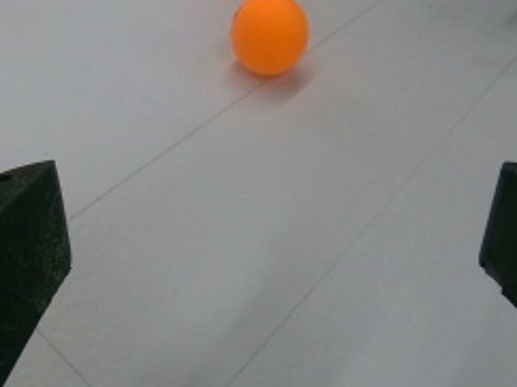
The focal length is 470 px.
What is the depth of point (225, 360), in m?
0.16
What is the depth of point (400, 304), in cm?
17.7
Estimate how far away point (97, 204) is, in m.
0.19
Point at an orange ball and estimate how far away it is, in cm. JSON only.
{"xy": [270, 35], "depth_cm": 22.3}
